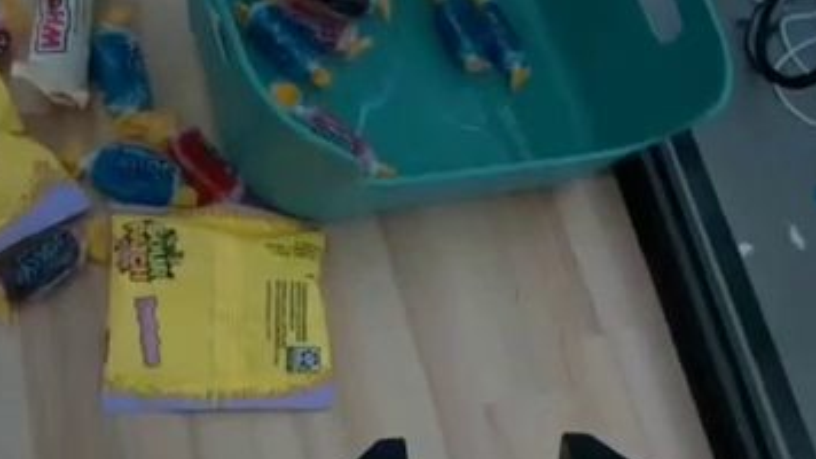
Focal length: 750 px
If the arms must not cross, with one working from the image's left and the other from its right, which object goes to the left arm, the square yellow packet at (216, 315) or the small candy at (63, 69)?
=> the small candy
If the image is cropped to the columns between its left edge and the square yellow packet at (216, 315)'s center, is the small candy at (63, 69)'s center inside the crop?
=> yes
